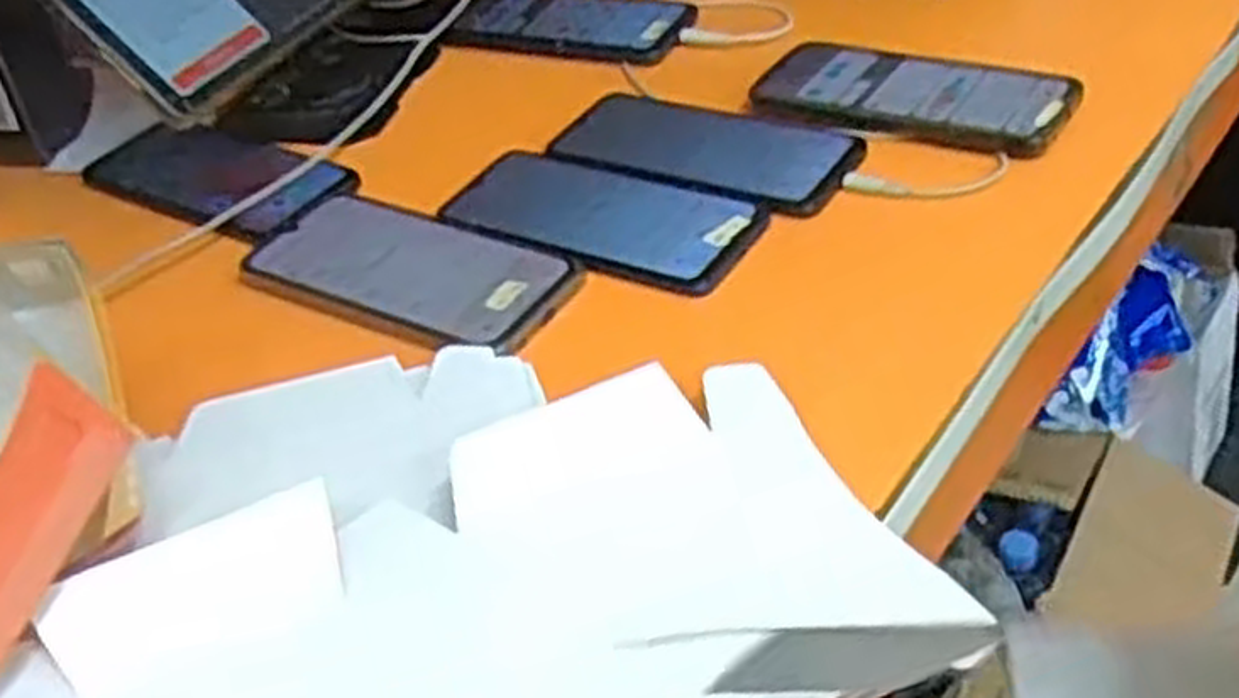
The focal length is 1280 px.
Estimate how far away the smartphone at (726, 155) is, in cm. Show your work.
Opposite edges: (566, 129), (842, 178)
Real span across the line of sight ≈ 15.4 cm
Apparent span = √((842 − 566)² + (178 − 129)²) = 280 px
Depth = focal length × real span ÷ apparent span = 1280 × 15.4 ÷ 280 = 70.4 cm
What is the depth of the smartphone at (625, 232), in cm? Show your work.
Opposite edges: (466, 186), (744, 255)
Real span across the line of sight ≈ 14.8 cm
Apparent span = √((744 − 466)² + (255 − 186)²) = 286 px
Depth = focal length × real span ÷ apparent span = 1280 × 14.8 ÷ 286 = 66.2 cm
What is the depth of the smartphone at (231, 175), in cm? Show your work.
Opposite edges: (83, 173), (357, 180)
Real span across the line of sight ≈ 15.9 cm
Apparent span = √((357 − 83)² + (180 − 173)²) = 274 px
Depth = focal length × real span ÷ apparent span = 1280 × 15.9 ÷ 274 = 74.3 cm
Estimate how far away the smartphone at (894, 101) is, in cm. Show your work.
Opposite edges: (762, 75), (1067, 120)
Real span across the line of sight ≈ 17.2 cm
Apparent span = √((1067 − 762)² + (120 − 75)²) = 308 px
Depth = focal length × real span ÷ apparent span = 1280 × 17.2 ÷ 308 = 71.5 cm
